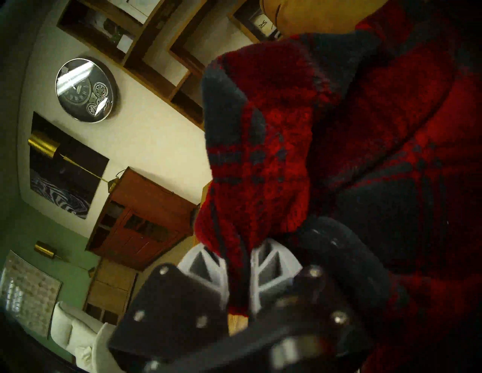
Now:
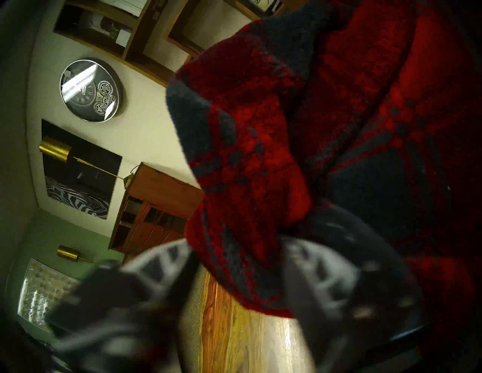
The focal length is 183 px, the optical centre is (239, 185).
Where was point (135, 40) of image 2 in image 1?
[136, 47]
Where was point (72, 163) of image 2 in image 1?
[58, 160]
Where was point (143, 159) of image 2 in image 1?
[130, 164]
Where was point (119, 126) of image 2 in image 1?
[110, 129]
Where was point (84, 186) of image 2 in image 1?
[67, 183]
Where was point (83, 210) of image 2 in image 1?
[63, 207]
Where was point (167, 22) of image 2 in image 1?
[171, 33]
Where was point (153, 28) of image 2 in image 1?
[156, 37]
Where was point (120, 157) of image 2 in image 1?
[107, 160]
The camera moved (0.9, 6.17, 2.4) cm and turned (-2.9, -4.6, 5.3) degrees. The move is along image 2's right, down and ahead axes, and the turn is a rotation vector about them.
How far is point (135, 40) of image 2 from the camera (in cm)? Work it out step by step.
In image 1: (136, 47)
Lens distortion: too large to triangulate
Estimated depth ~ 97.5 cm
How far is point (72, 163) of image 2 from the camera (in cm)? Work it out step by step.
In image 1: (58, 160)
Lens distortion: too large to triangulate
Estimated depth ~ 192.2 cm
